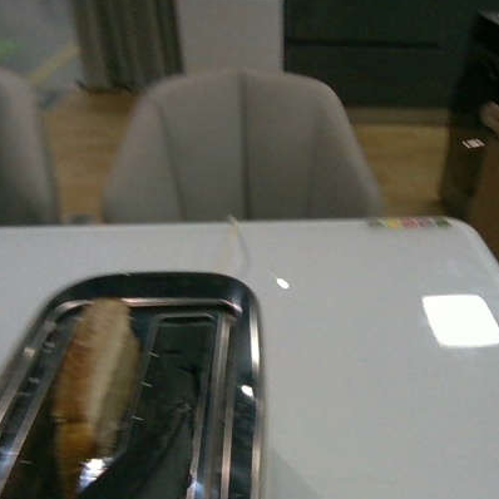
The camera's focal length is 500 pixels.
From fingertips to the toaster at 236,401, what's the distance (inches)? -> 7.4
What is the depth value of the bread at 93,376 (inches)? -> 10.0
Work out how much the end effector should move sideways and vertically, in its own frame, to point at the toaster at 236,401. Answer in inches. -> 2.1 to the left, then 4.8 down
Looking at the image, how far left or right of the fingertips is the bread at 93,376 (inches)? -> 4.9 to the left
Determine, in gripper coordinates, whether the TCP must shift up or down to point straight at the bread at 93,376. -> down
